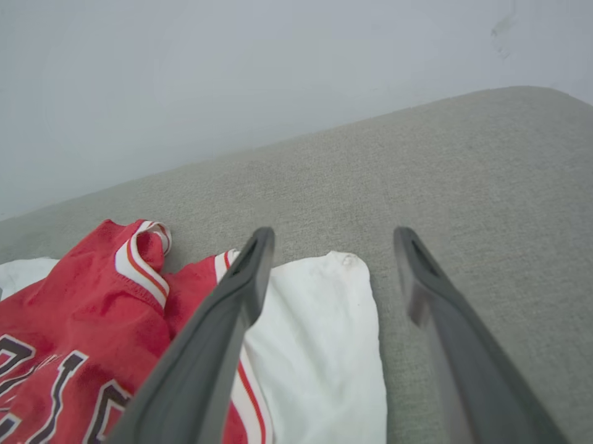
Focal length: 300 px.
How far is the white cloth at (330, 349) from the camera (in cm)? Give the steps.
Real size ≈ 8.1 cm
Edge pixels: (250, 359), (378, 344)
Size in pixels = √((378 - 250)² + (359 - 344)²) = 129 px
Distance = focal length × real size / size in pixels = 300 × 8.1 / 129 = 18.8 cm
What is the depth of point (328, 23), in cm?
47.7
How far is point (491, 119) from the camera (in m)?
0.333
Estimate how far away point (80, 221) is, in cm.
37.5
